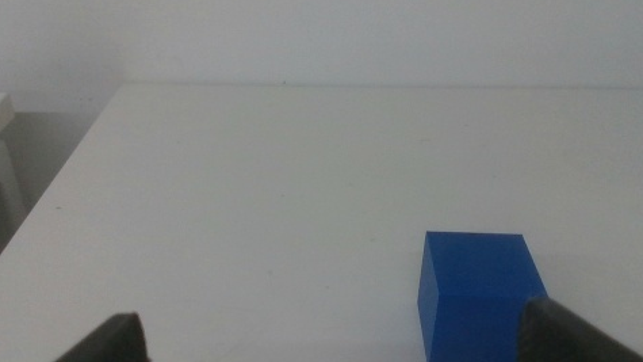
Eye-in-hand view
The z-distance from the camera to pixel x=623, y=10 is 583 millimeters.
Pixel x=140, y=191 appears at a camera distance of 457 millimeters.
Pixel x=613, y=132 appears at a camera distance of 545 millimeters.
distance from pixel x=140, y=191 to pixel x=613, y=132 is roughly 405 millimeters
